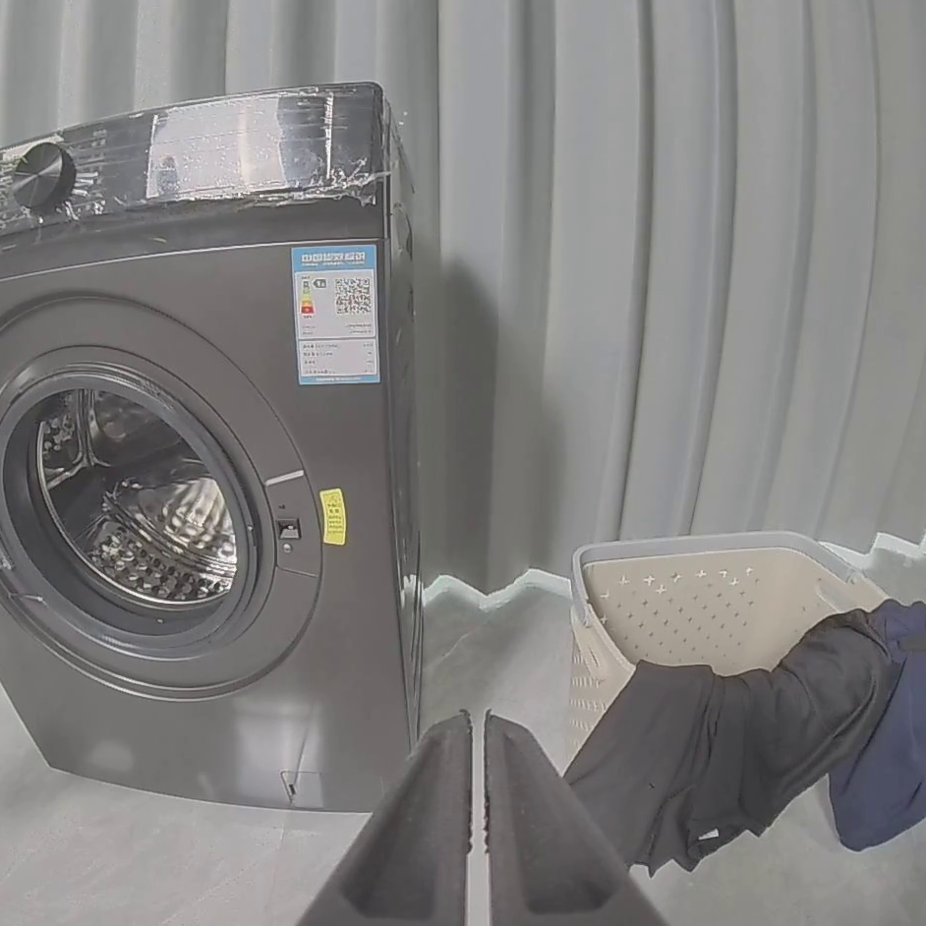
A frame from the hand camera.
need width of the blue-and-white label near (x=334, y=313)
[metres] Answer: 0.068 metres
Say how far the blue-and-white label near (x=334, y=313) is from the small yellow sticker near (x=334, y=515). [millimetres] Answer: 179 millimetres
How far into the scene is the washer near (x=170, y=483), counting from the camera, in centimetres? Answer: 76.2 centimetres
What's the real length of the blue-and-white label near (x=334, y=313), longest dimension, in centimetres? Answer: 11.3 centimetres
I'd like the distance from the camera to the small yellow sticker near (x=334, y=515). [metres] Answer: 0.450 metres
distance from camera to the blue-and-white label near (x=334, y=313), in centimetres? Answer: 39.2 centimetres
